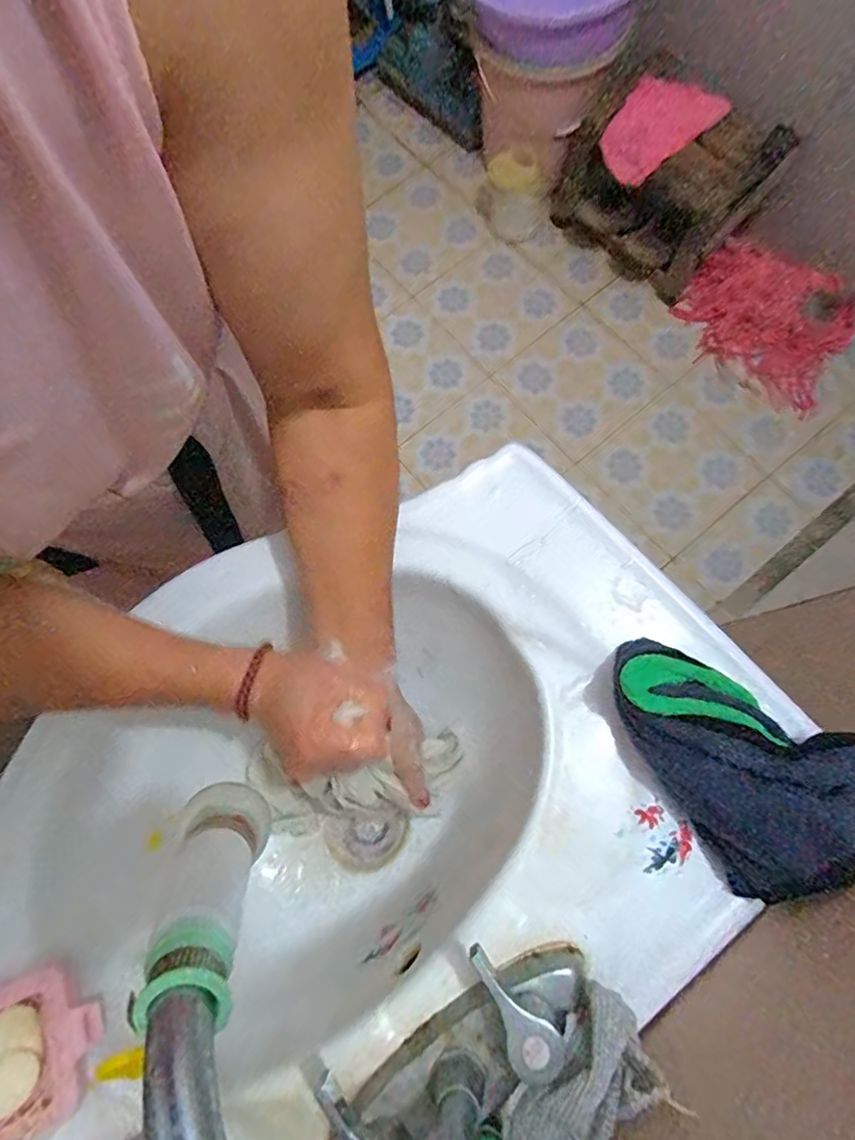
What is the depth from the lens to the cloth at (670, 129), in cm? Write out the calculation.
Opposite edges: (615, 179), (722, 96)
Physical size across the line of sight: about 27.3 cm
Size in the image = sqrt((722 - 615)^2 + (179 - 96)^2) = 135 px
Focal length: about 550 px
Depth = focal length * physical size / size in the image = 550 * 27.3 / 135 = 111.2 cm
